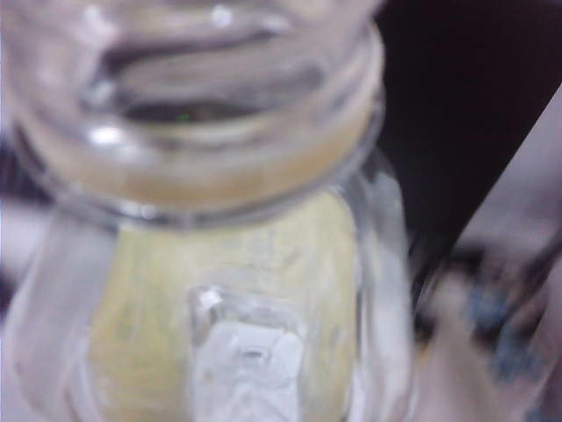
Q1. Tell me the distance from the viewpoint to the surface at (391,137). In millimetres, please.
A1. 413 millimetres

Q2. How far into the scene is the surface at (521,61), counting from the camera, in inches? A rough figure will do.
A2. 13 inches

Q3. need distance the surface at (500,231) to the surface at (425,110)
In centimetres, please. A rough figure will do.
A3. 35 centimetres

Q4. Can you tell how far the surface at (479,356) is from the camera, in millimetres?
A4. 534 millimetres

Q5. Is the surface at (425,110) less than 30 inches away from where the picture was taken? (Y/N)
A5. Y

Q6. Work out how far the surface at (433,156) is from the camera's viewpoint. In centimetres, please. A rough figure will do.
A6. 42 centimetres

